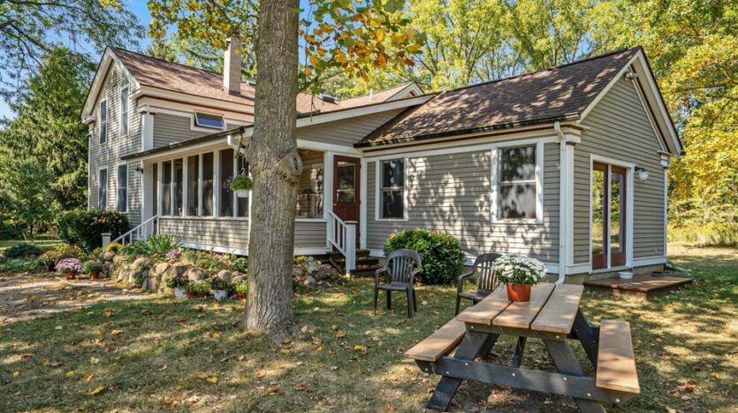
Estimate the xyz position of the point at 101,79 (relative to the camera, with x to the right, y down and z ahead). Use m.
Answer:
(-9.87, -4.69, 17.14)

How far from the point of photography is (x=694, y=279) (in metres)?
9.66

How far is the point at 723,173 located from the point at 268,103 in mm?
11408

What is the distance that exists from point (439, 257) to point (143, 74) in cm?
1138

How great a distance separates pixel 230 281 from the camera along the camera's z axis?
790 centimetres

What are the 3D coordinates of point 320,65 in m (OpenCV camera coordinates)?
(-0.58, -1.67, 5.54)

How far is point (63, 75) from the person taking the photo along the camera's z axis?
16.2m

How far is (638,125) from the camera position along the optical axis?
10273 millimetres

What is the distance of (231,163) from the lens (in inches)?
445

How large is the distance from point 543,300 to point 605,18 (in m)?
24.9

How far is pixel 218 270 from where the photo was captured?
8734 mm

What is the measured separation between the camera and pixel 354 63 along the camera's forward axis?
19.8 feet

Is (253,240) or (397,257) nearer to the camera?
(253,240)

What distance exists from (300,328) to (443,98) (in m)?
8.72

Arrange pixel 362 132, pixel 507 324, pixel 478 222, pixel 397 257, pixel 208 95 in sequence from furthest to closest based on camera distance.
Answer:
pixel 208 95 > pixel 362 132 > pixel 478 222 > pixel 397 257 > pixel 507 324

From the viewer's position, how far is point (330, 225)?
10.3m

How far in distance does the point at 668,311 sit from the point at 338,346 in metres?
5.10

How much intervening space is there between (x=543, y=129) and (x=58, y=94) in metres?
16.8

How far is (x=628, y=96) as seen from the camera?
9.82 m

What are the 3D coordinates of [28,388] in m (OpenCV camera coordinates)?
(-2.79, 1.49, 3.82)

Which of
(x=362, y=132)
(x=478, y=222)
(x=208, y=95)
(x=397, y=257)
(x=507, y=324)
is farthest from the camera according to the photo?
(x=208, y=95)

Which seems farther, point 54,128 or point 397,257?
point 54,128

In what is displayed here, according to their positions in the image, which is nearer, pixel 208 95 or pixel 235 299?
pixel 235 299
